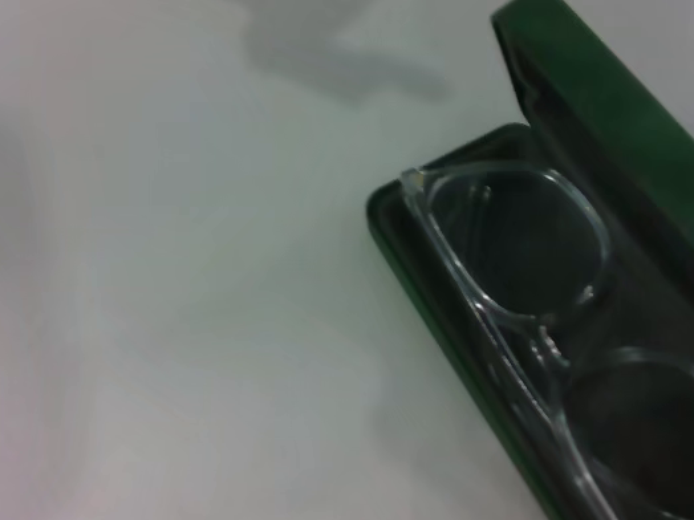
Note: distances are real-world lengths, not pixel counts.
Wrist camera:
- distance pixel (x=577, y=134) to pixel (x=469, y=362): 7.3 centimeters
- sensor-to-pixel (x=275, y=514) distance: 23.6 centimeters
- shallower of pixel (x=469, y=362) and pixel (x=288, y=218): pixel (x=469, y=362)
